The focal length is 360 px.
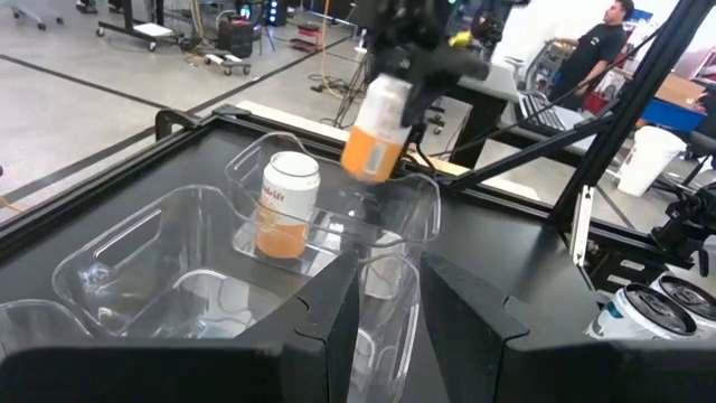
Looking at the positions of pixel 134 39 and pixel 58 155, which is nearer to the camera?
pixel 58 155

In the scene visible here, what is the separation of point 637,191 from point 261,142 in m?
4.185

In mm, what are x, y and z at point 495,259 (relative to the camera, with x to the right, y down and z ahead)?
(216, 87, 584)

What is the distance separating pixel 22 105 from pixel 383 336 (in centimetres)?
326.2

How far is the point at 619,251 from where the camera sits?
759 millimetres

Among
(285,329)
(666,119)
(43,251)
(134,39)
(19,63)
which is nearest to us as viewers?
(285,329)

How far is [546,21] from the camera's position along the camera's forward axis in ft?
12.590

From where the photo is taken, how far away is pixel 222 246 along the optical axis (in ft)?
1.434

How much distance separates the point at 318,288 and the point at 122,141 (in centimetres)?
283.0

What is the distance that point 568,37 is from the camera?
387.6 cm

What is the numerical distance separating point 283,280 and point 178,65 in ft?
13.831

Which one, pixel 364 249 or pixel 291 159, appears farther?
pixel 364 249

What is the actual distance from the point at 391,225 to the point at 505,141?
697 millimetres

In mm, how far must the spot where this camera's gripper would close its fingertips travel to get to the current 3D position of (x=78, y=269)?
269

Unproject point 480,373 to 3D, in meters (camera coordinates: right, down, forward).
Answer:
(0.022, 0.031, 0.067)

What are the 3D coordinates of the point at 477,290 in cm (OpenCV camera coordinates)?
(2.5, 1.8, 7.8)

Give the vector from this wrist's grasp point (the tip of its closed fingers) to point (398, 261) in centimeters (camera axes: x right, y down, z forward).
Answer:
(4.3, 5.9, 39.8)

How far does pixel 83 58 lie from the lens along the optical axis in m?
3.403

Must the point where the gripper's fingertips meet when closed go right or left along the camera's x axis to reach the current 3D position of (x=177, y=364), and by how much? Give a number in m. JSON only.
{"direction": "left", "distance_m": 0.028}

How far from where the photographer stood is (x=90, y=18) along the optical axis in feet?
14.892

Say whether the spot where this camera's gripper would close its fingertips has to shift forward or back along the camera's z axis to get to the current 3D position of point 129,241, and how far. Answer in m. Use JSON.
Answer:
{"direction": "forward", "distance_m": 0.203}

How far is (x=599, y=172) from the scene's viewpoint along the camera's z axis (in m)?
0.697

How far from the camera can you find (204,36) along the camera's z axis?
4276 millimetres

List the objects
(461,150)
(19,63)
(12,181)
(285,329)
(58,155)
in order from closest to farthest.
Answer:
(285,329) → (461,150) → (12,181) → (58,155) → (19,63)

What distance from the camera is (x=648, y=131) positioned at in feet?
11.362

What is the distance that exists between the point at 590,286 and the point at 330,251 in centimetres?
42.5

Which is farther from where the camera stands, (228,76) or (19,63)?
(228,76)
